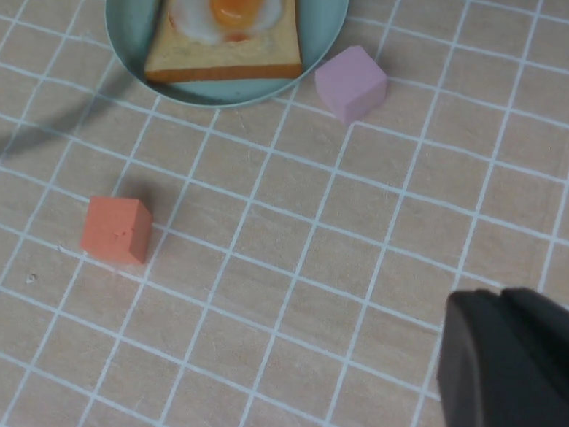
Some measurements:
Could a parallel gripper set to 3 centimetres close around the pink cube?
No.
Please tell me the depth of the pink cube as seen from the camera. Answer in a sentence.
It's 44.3 centimetres away.
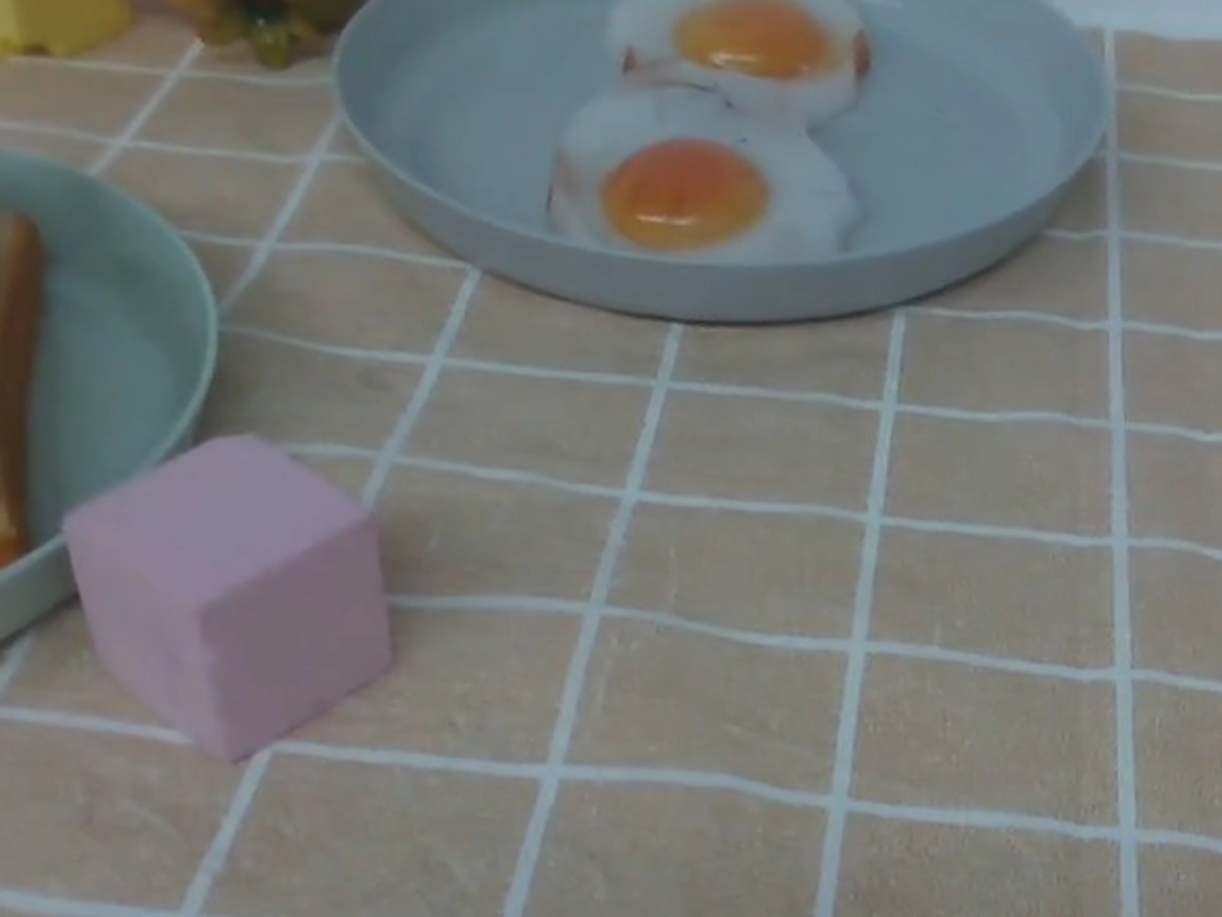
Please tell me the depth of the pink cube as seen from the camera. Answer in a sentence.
It's 30.3 centimetres away.
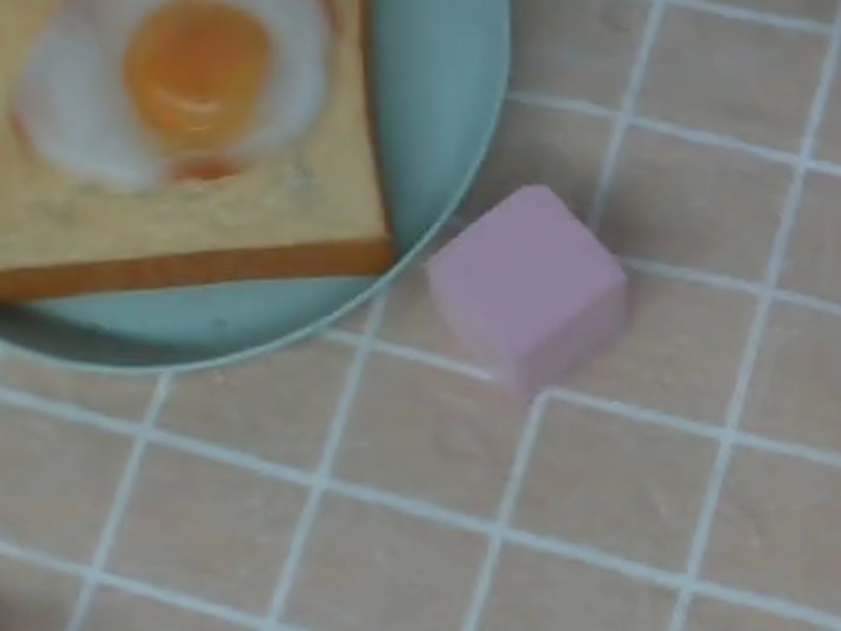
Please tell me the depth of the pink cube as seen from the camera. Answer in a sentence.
It's 42.1 centimetres away.
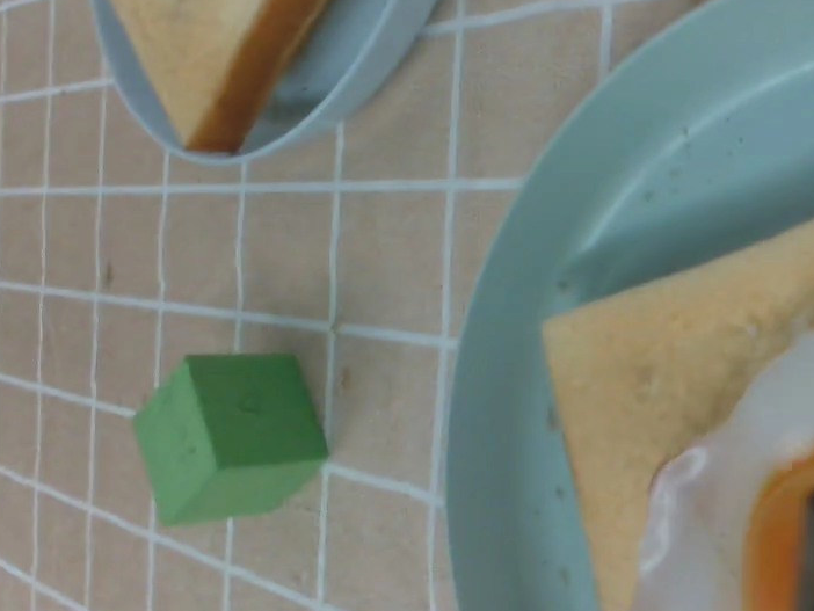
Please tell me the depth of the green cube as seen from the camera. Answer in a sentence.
It's 27.7 centimetres away.
